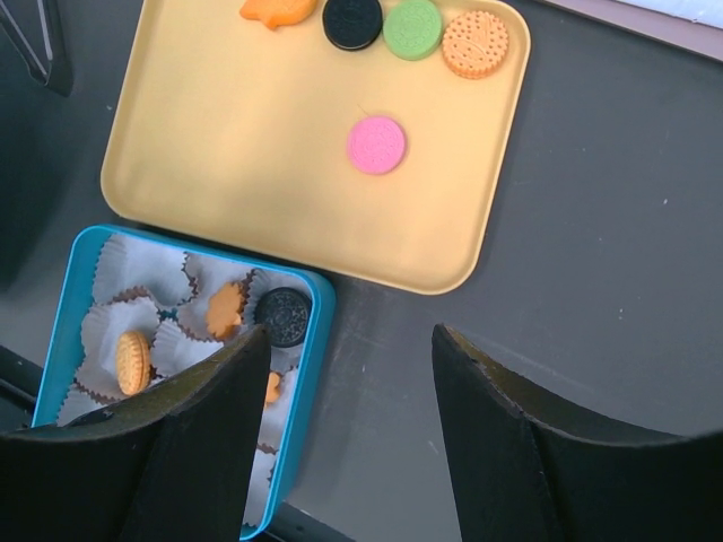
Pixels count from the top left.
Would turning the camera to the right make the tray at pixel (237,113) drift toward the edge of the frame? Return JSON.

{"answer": "yes"}

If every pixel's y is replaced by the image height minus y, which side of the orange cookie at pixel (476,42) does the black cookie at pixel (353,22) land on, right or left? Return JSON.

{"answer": "left"}

